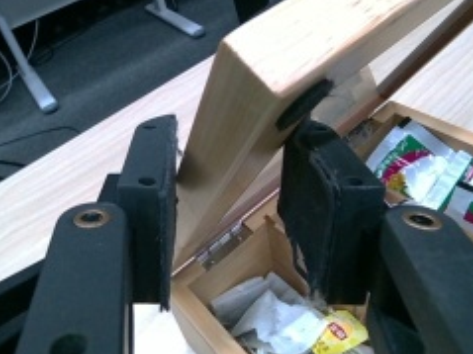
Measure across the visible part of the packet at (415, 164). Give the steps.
Real size ≈ 4.3 cm
Endpoints: (384, 141), (434, 179)
Size in pixels = sqrt((434 - 384)^2 + (179 - 141)^2) = 63 px
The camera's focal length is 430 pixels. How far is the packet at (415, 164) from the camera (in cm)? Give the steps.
Depth = focal length * real size / size in pixels = 430 * 4.3 / 63 = 29.3 cm
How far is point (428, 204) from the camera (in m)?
0.291
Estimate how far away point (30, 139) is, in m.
1.635
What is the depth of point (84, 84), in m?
1.882
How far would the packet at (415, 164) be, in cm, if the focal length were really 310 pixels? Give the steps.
Depth = focal length * real size / size in pixels = 310 * 4.3 / 63 = 21.2 cm
